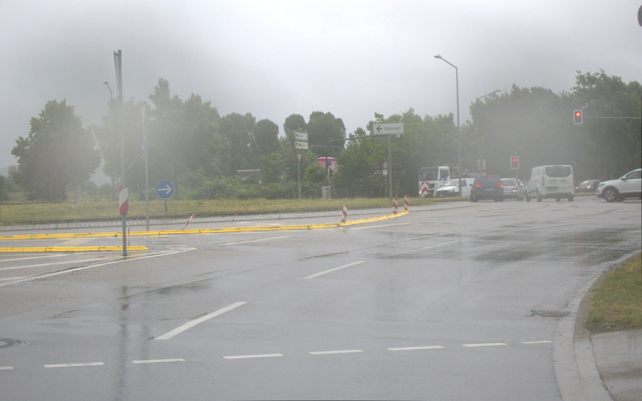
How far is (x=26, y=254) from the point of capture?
69.6 feet

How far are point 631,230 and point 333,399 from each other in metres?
2.59

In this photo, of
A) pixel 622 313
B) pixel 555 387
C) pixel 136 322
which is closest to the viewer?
pixel 555 387

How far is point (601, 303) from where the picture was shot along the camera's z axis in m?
12.1

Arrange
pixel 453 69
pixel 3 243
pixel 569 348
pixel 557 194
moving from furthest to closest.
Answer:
pixel 557 194 > pixel 453 69 > pixel 3 243 > pixel 569 348

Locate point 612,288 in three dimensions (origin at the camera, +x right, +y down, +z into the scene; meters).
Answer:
(3.48, 1.09, 13.59)

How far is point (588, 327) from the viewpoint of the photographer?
11.0 m

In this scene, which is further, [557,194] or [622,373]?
[557,194]

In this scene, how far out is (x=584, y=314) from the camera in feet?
40.8

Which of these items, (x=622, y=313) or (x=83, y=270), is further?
(x=83, y=270)

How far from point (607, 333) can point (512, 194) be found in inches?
2330

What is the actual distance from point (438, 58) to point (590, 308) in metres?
33.4

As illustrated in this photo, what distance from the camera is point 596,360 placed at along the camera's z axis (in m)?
9.47

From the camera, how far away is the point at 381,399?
25.9 ft

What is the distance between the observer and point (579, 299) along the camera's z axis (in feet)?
45.7

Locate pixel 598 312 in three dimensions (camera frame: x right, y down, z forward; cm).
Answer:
(285, 118, 1169)

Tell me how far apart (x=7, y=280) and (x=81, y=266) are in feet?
8.23

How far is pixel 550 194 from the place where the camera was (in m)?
62.9

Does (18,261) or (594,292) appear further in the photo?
(18,261)

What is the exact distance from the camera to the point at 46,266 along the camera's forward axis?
18.6 metres

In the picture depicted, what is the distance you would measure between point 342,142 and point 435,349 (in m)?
36.0

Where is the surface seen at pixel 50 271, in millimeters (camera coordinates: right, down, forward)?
(-4159, 1163, 17762)

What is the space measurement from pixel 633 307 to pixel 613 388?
3913 mm
